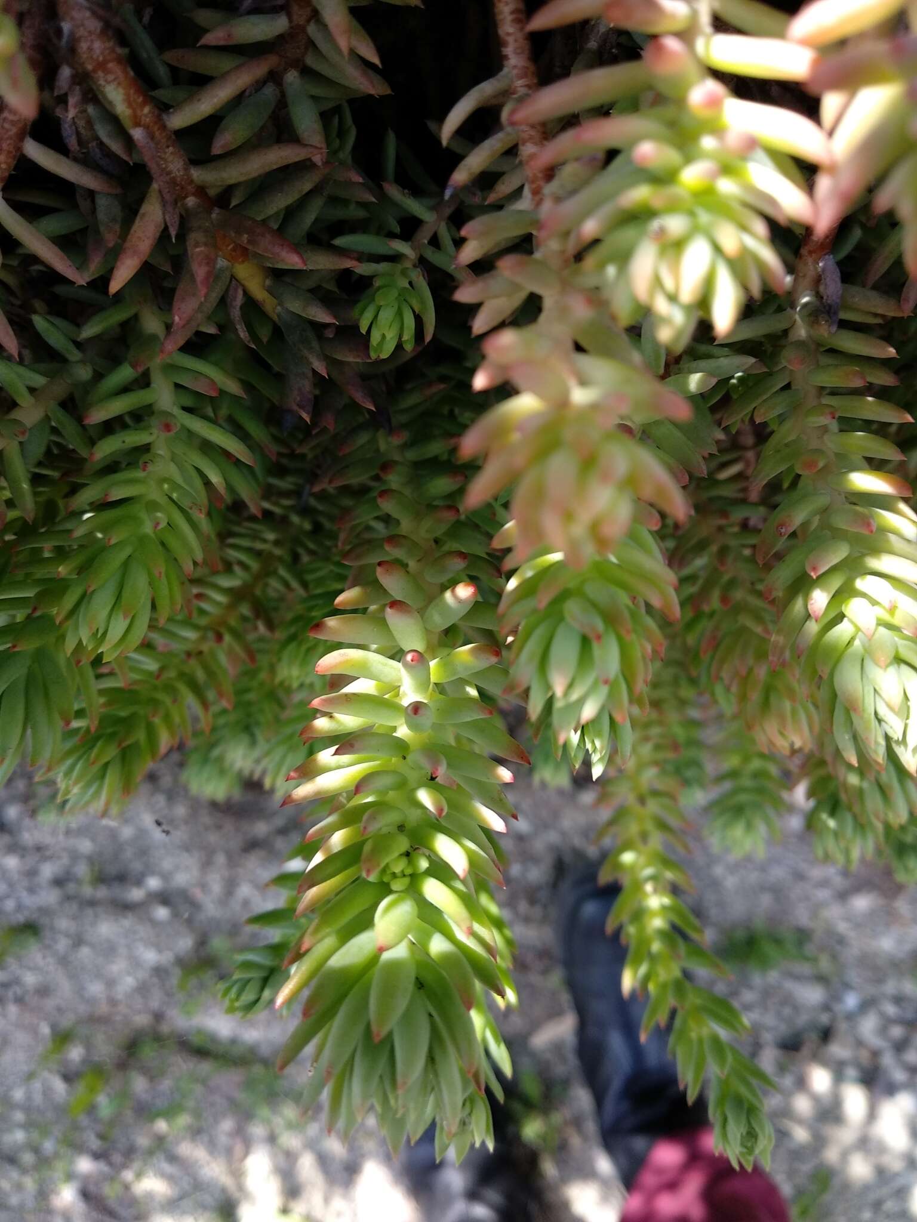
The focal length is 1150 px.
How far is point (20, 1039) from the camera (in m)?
0.733
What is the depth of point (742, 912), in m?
0.825
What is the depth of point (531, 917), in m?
0.837
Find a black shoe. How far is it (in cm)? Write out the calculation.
Location: (617, 1031)
Opposite edges: (570, 870), (631, 1183)
Size in the image = sqrt((631 - 570)^2 + (1183 - 870)^2) = 319 px
Real size ≈ 23.0 cm
Depth = focal length * real size / size in the image = 1150 * 23.0 / 319 = 82.9 cm
